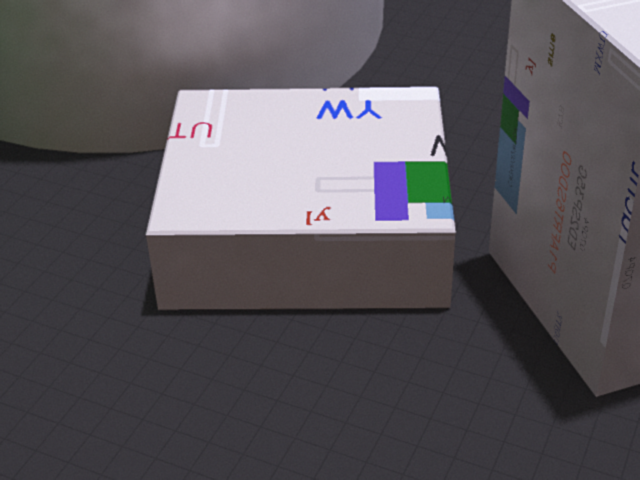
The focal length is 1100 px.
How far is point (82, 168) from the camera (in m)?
0.373
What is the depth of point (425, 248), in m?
0.300
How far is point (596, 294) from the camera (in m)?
0.273
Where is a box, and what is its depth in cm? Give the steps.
Position in the image: (303, 201)
Opposite edges: (154, 199), (450, 197)
Size in pixels = √((450 - 154)² + (199 - 197)²) = 296 px
Actual size ≈ 8.3 cm
Distance from the camera = focal length × actual size / size in pixels = 1100 × 8.3 / 296 = 30.8 cm
